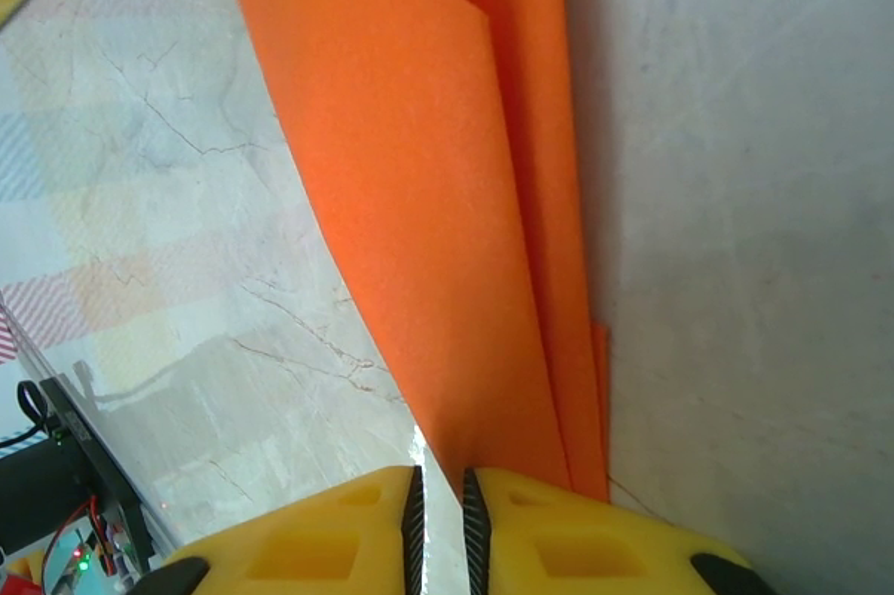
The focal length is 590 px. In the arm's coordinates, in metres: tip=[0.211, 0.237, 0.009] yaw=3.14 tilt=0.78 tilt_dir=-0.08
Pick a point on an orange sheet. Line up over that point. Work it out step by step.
Orange sheet: at (410, 36)
Going straight down, the gripper lands at: (448, 495)
Offset right in the picture ~ -0.003 m
Offset up in the picture ~ 0.068 m
Picture right, in the arm's axes = (cos(yaw), sin(yaw)) = (cos(3.14), sin(3.14)) = (-1.000, 0.002)
Picture up, in the arm's axes = (-sin(yaw), cos(yaw)) = (-0.002, -1.000)
Move = offset right * picture right + offset up * picture up = -0.003 * (-1.000, 0.002) + 0.068 * (-0.002, -1.000) = (0.003, -0.068) m
Goal = tip + move = (0.211, 0.237) + (0.003, -0.068) = (0.214, 0.169) m
Distance to move = sqrt(0.003**2 + (-0.068)**2) = 0.068 m
Already lined up (within 0.02 m)? 0.068 >= 0.02, so no
